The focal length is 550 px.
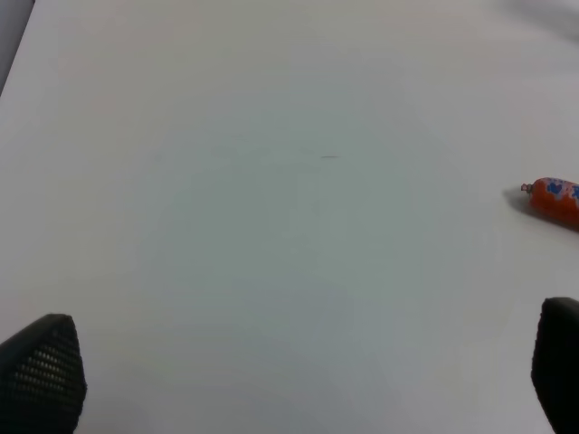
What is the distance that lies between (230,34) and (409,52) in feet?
0.561

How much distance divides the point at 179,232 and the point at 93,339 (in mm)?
95

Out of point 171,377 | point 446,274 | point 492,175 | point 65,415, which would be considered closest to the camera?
point 65,415

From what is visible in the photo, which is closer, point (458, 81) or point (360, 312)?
point (360, 312)

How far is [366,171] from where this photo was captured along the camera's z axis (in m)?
0.444

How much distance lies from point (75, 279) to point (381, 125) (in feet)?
0.888

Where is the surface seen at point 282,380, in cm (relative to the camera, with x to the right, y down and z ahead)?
(-0.6, 10.3, 35.1)

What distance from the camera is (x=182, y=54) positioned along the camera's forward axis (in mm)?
517

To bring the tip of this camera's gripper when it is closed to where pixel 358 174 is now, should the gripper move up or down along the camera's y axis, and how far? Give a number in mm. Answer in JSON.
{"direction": "up", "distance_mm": 63}

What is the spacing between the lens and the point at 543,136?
0.462m

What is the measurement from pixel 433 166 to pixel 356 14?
197mm

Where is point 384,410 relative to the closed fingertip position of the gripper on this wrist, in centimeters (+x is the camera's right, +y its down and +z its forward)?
(5.3, 9.1, 22.2)

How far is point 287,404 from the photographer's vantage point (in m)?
0.343

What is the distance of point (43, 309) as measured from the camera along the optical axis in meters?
0.372

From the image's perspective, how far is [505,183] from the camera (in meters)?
0.437

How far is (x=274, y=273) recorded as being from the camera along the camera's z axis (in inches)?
15.48

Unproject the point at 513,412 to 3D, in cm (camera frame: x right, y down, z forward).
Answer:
(13.6, 12.0, 34.3)

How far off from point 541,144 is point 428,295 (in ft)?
0.572

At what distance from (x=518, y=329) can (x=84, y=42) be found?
1.477 ft

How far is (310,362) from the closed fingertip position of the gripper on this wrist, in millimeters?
247

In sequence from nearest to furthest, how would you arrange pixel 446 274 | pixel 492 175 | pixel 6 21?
pixel 446 274
pixel 492 175
pixel 6 21

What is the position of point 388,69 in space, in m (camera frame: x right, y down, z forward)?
(0.088, -0.137, 0.507)

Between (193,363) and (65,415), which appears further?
(193,363)

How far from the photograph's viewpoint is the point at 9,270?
389 millimetres

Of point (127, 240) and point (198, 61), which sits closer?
point (127, 240)

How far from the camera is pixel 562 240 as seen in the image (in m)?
0.408

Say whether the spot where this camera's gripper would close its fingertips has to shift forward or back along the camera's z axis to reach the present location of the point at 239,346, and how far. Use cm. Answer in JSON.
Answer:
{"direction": "forward", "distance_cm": 24.3}
